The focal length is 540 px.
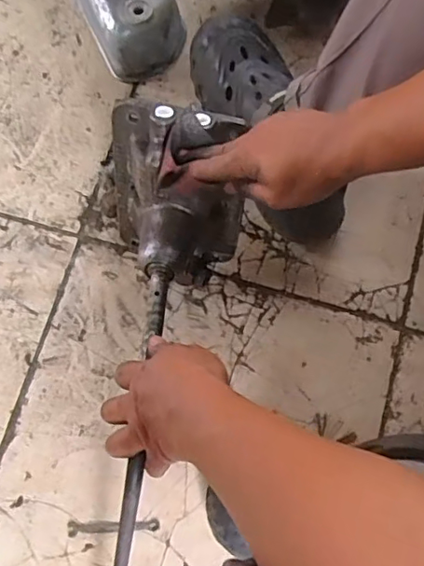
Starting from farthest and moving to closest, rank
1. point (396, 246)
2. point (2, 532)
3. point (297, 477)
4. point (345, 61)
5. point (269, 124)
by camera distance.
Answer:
point (396, 246) > point (2, 532) > point (345, 61) > point (269, 124) > point (297, 477)

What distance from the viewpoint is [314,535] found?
22.0 centimetres

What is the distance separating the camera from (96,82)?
72.5 cm

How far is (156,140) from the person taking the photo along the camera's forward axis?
491 millimetres

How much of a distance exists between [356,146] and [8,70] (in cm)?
54.7

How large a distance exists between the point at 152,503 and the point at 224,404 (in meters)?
0.322

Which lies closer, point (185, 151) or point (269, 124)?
point (269, 124)

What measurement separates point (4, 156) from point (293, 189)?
0.437 metres

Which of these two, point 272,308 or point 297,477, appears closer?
point 297,477

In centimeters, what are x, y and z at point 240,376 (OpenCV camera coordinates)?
(3.4, 10.8, 62.9)

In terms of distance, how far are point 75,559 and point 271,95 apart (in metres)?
0.540

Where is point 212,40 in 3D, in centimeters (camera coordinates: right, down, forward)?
(0.1, -27.3, 61.8)

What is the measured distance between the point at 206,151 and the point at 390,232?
29.7 centimetres

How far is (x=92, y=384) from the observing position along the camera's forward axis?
0.629 meters

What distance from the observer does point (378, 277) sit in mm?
651

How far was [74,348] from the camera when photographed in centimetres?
64.0

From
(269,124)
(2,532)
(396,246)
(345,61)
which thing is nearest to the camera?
(269,124)

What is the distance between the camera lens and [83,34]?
0.743 m

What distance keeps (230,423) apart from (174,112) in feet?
0.964

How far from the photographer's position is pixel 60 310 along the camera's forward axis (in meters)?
0.652

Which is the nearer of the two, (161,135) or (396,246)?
(161,135)

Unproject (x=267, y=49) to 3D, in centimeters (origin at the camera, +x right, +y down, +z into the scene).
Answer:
(6.6, -27.2, 63.8)

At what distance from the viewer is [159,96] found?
724mm
